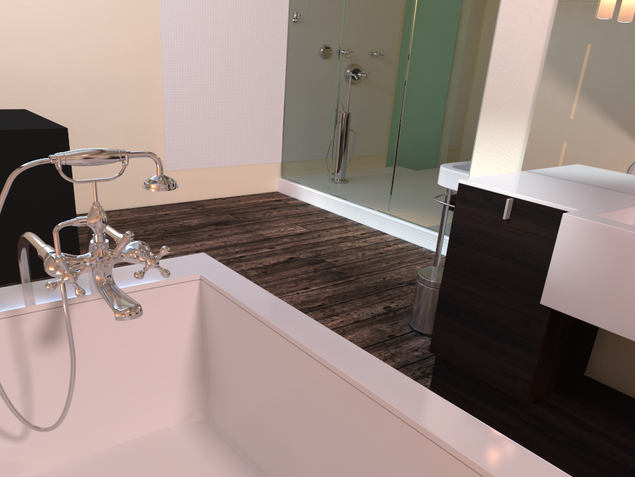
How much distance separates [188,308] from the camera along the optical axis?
4.95 feet

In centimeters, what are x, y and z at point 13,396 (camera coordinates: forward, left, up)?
(128, 67, -35)

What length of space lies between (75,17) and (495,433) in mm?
3842

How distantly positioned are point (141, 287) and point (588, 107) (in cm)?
149

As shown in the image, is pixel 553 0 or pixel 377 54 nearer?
pixel 553 0

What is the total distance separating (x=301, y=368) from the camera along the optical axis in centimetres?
121

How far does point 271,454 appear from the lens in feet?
4.39

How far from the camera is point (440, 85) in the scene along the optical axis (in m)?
3.68

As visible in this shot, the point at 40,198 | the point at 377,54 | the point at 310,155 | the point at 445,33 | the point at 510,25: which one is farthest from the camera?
the point at 310,155

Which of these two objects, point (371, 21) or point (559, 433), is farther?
point (371, 21)

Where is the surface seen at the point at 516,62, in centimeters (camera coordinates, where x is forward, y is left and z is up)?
(210, -70, 62)

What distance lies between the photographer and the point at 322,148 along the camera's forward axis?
15.4ft

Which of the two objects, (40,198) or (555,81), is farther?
(40,198)

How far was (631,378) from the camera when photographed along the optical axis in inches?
76.7

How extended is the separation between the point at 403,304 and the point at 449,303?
3.35 feet

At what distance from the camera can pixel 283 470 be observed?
130 centimetres

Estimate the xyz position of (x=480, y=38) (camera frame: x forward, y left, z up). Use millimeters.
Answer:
(3418, -934, 1148)

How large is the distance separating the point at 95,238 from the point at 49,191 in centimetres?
203

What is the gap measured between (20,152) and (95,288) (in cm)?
177

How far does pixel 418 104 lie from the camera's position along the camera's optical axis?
384 cm

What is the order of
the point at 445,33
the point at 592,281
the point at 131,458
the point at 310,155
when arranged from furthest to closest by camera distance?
the point at 310,155
the point at 445,33
the point at 592,281
the point at 131,458

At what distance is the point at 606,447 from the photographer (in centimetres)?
169

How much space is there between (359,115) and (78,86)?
75.8 inches
